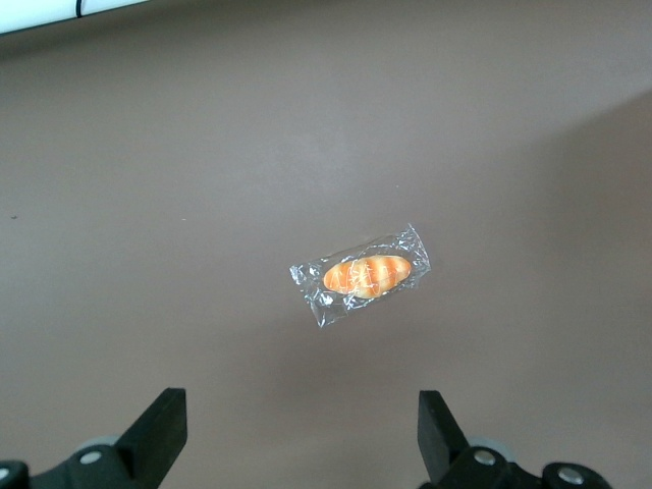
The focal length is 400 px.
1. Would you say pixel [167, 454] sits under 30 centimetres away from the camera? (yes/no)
Yes.
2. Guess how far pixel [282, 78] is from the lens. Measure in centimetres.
~60.1 centimetres.
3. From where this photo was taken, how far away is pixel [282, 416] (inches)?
~25.5 inches.
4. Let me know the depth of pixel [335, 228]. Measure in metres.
~0.620 metres.
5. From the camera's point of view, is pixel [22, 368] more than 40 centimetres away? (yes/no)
Yes.
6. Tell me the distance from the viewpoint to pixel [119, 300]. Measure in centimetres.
~62.8 centimetres.
